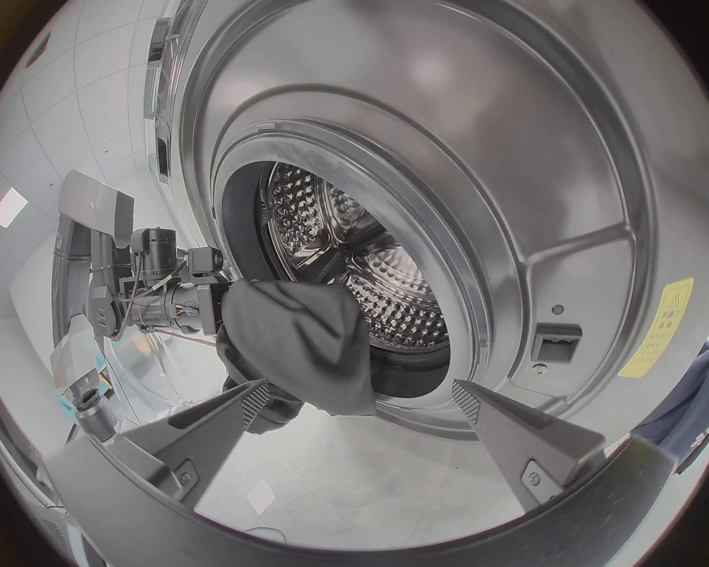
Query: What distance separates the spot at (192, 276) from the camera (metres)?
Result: It's about 0.184 m away.
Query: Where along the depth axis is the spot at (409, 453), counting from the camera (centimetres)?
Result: That's 38.0 cm.
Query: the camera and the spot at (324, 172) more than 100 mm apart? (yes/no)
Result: No
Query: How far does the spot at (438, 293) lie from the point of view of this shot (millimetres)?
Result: Around 88 mm.
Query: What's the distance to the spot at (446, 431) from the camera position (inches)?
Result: Estimated at 7.5 in.
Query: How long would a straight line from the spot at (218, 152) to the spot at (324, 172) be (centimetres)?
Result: Approximately 12.7 cm.
